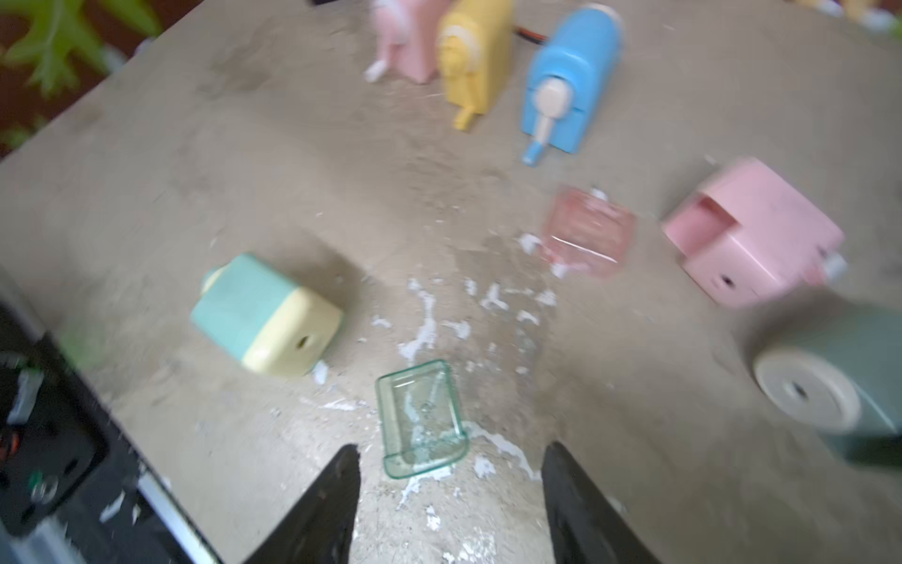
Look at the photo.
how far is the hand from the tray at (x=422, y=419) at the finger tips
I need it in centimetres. Around 15.1 cm, I'd say.
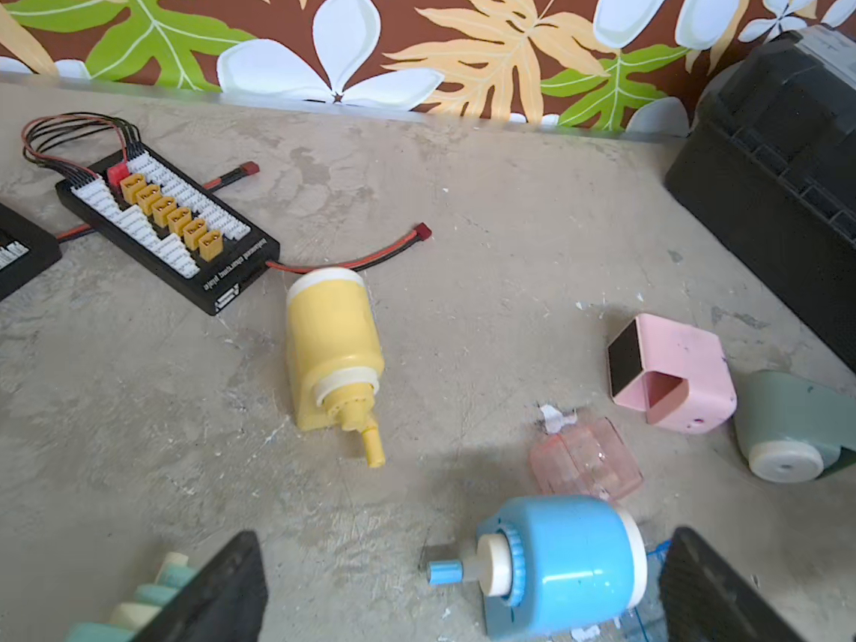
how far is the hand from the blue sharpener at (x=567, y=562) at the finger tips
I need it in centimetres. Around 17.0 cm, I'd say.
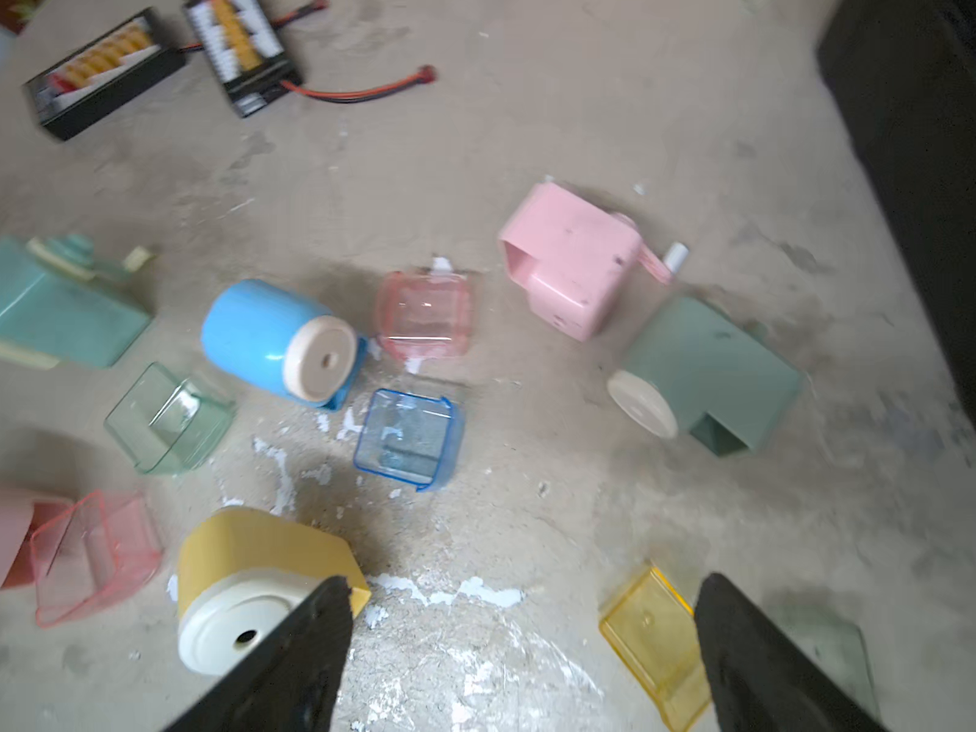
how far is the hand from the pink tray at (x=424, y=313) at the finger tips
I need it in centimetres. Around 24.4 cm, I'd say.
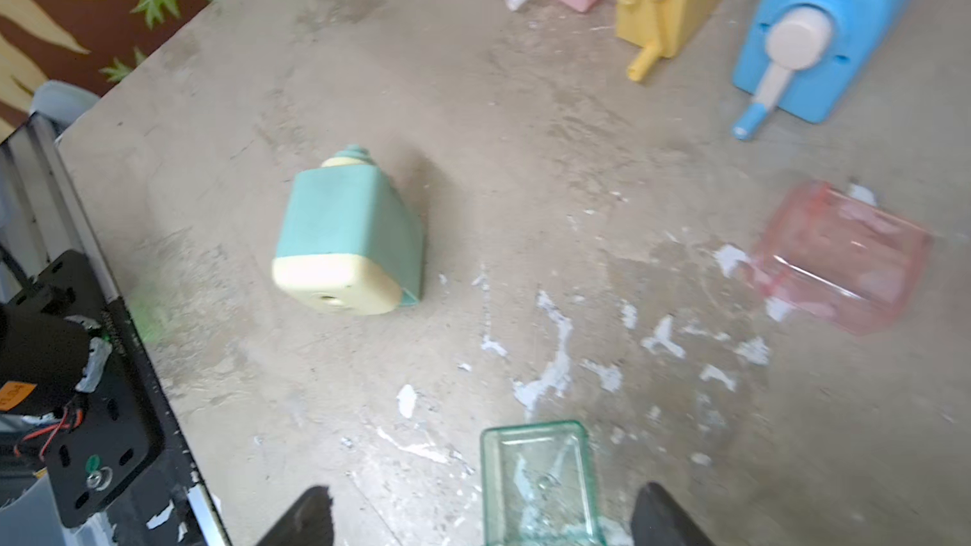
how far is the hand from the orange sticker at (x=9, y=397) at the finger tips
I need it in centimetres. Around 33.0 cm, I'd say.
